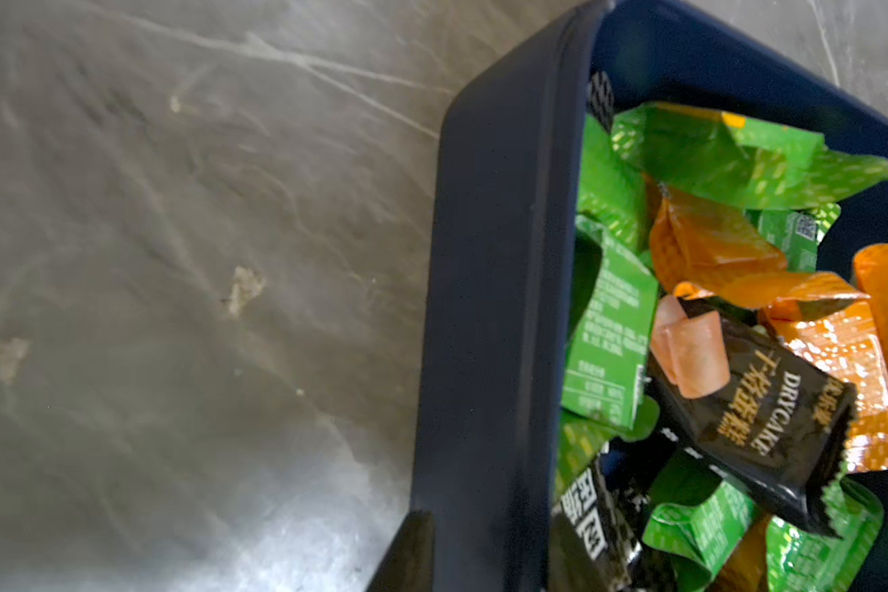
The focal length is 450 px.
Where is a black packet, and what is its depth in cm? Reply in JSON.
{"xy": [769, 427], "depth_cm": 13.2}
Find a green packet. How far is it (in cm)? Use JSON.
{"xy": [742, 161], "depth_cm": 12.9}
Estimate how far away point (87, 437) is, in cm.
9.7
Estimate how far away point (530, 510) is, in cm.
8.3
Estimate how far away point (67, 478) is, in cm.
9.5
